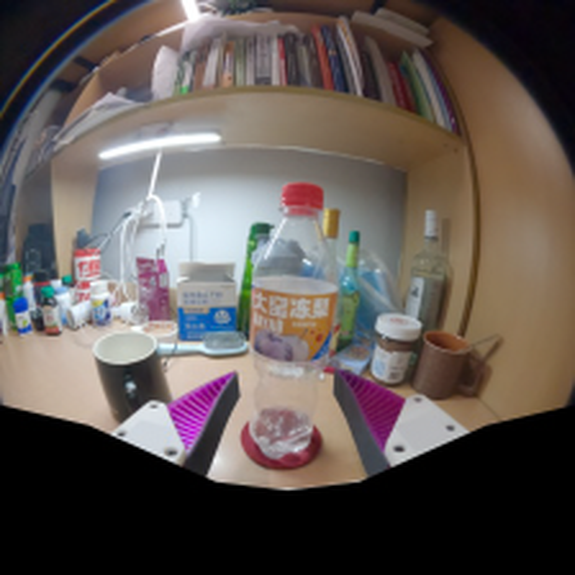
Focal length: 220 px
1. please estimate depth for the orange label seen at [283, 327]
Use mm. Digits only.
140
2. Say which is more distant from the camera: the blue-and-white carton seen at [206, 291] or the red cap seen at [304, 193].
blue-and-white carton
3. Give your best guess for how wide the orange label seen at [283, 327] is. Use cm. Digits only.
5.2
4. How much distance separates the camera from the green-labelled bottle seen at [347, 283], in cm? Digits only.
41.1
